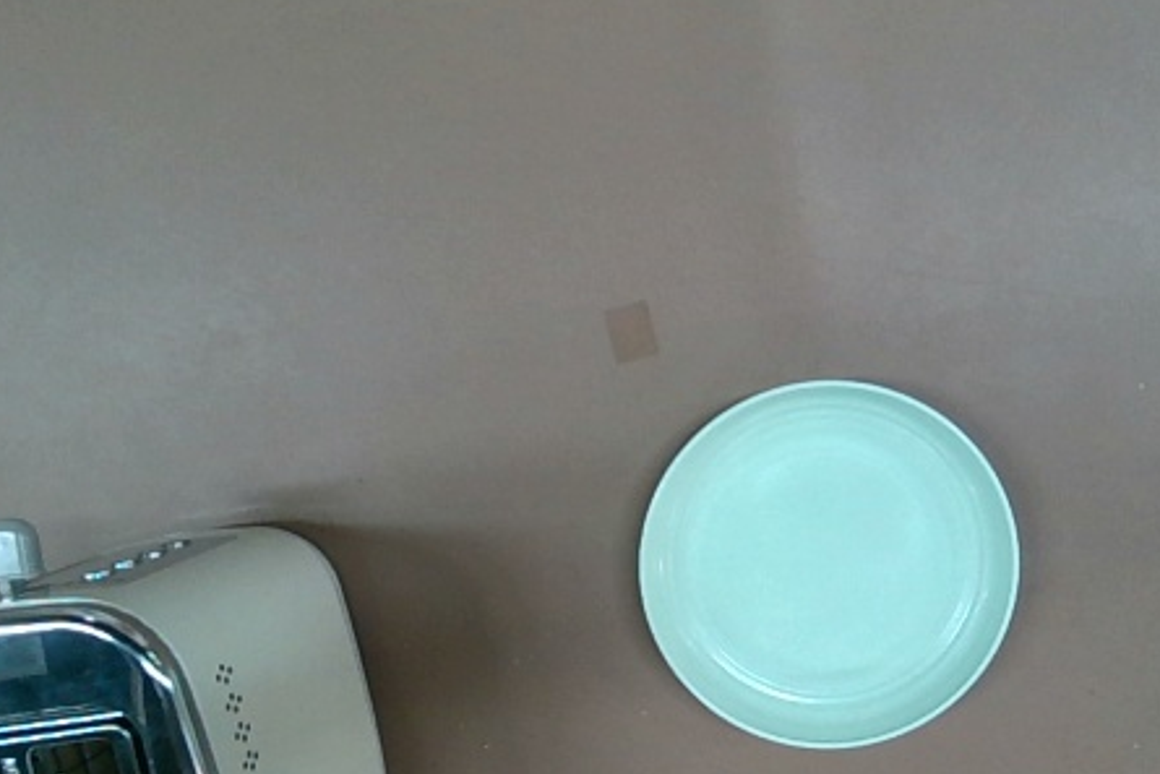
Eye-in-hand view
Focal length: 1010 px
Question: Imagine someone sliding the toaster over to the mint-green plate at (827, 543). Right or left, in the image?
Answer: right

Question: Quick one: the mint-green plate at (827, 543) narrower than 13 centimetres? Answer yes or no.
Answer: no

Question: Which vertical direction in the image is the toaster from the mint-green plate at (827, 543)? Answer up or down.
Answer: down

